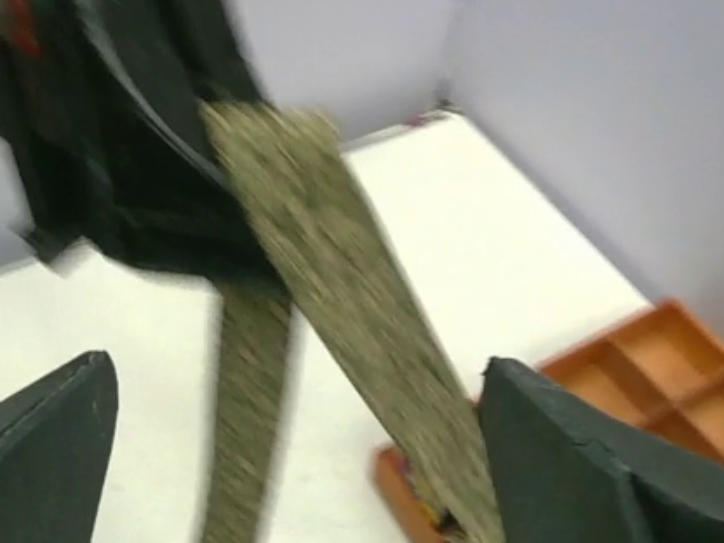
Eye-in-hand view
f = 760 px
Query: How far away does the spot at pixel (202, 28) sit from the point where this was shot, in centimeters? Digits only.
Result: 20.9
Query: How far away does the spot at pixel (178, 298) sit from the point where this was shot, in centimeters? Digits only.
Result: 77.9
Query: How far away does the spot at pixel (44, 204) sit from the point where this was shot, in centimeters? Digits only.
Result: 22.3
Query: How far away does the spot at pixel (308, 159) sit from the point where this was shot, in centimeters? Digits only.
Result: 20.8
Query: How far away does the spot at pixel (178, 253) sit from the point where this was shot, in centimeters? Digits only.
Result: 23.7
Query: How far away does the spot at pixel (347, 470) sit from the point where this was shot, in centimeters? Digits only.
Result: 66.9
